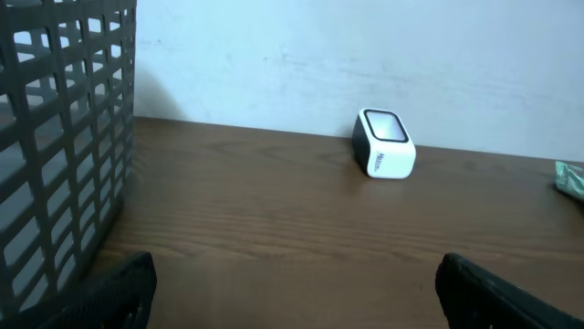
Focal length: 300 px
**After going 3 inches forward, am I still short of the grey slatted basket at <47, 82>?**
Yes.

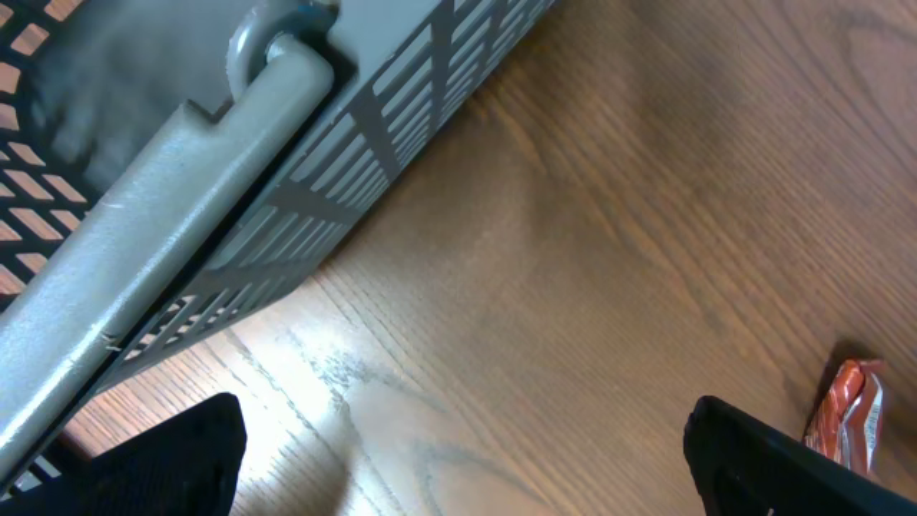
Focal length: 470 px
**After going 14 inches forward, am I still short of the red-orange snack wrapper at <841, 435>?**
No.

